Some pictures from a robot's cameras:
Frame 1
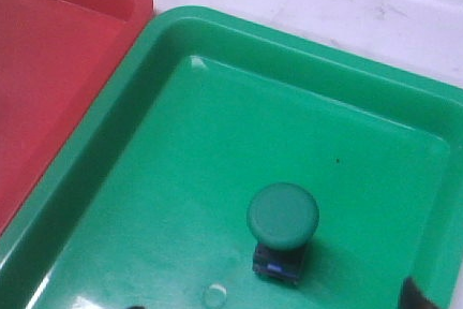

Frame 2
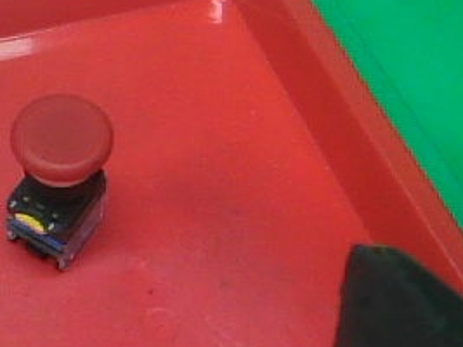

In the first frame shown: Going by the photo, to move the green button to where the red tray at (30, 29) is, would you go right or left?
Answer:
left
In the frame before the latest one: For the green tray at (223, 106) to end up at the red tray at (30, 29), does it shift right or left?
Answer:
left
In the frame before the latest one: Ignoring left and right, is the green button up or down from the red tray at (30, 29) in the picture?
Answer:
down
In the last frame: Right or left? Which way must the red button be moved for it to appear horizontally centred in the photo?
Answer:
right
